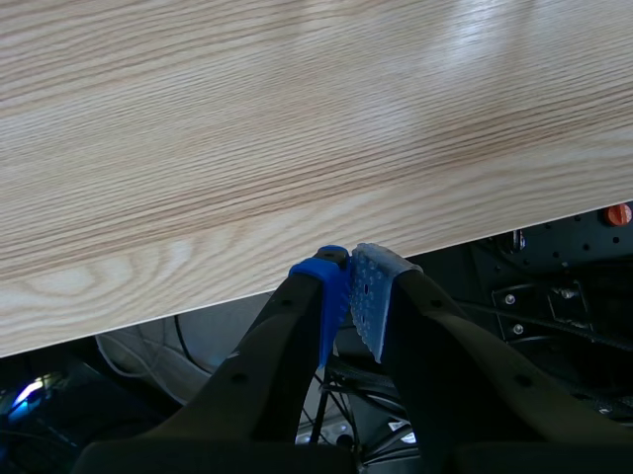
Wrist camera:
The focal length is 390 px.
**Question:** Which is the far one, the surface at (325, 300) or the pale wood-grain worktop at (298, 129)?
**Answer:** the pale wood-grain worktop at (298, 129)

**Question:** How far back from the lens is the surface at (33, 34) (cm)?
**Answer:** approximately 20.3 cm

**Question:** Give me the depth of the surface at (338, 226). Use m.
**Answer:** approximately 0.186 m

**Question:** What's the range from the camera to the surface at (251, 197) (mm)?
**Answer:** approximately 189 mm

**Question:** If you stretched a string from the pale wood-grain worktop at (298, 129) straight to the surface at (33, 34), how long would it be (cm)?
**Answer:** approximately 15.1 cm

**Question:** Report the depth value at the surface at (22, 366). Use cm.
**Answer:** approximately 84.1 cm

